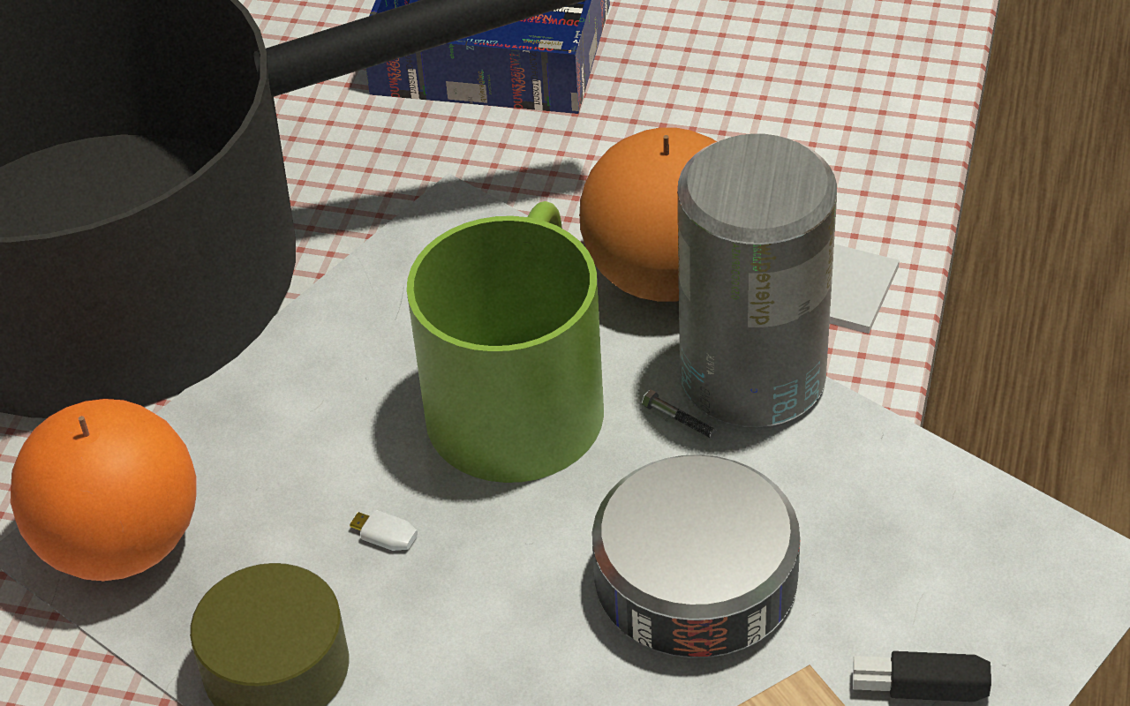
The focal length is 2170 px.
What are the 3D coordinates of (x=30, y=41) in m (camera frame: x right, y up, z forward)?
(-0.263, 0.154, 1.066)

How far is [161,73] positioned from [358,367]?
197 mm

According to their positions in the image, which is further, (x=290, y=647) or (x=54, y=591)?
(x=54, y=591)

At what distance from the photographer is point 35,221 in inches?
42.28

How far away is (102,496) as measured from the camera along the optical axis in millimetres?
875

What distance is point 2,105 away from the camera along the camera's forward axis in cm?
108.2

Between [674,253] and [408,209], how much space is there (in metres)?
0.17

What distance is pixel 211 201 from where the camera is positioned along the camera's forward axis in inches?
36.98

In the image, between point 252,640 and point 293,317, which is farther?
point 293,317

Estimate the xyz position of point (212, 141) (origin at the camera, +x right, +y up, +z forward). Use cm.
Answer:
(-17.9, 10.7, 110.1)

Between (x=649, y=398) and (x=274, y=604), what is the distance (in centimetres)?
20.0

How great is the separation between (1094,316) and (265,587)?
1.34 meters

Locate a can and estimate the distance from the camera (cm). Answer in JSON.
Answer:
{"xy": [696, 555], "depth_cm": 87.4}

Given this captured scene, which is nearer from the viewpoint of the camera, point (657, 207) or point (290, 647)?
point (290, 647)

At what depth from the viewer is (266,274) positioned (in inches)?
39.58

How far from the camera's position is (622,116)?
1115mm

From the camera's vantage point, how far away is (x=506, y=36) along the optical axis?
115.9cm

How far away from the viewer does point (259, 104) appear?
955 millimetres
